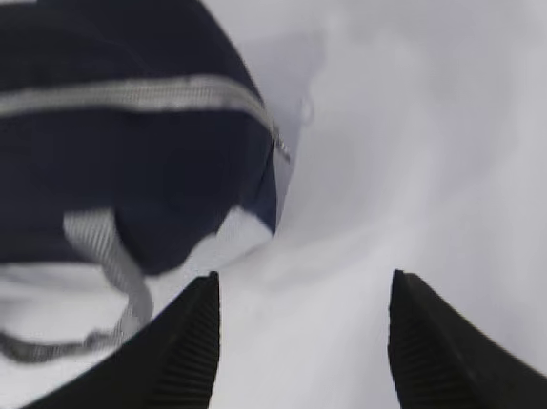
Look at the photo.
Is it an upward or downward move in the gripper's image to point at the bag located at 124,141?
That's a move up.
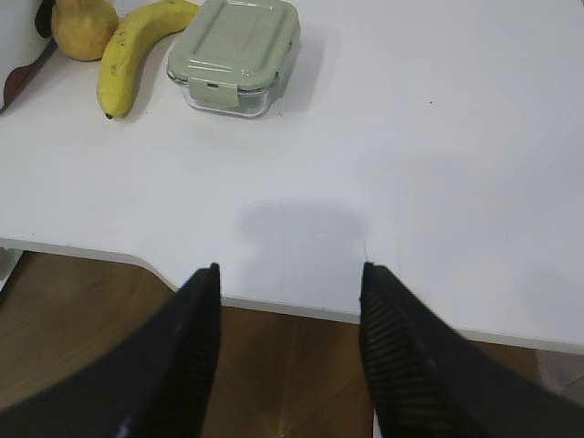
Is it an upward or downward move in the gripper's image to point at the pear?
That's a move up.
